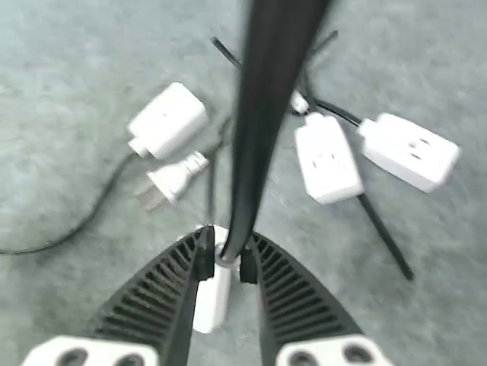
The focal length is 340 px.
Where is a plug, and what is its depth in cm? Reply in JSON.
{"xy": [416, 155], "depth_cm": 21.1}
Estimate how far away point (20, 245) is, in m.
0.24
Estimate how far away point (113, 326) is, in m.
0.08
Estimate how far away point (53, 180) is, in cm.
25.3
